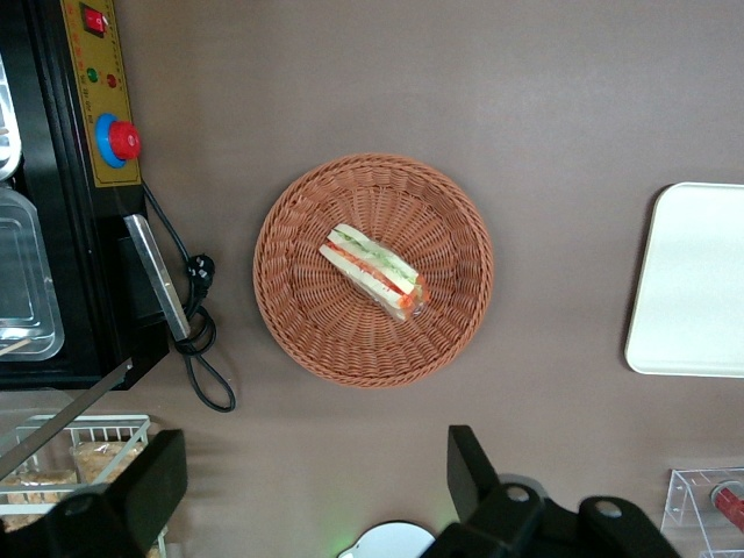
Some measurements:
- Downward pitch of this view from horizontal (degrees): 76
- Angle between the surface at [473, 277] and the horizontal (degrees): 57
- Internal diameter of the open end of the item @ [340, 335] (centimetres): 27.5
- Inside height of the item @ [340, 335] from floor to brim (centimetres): 4.5
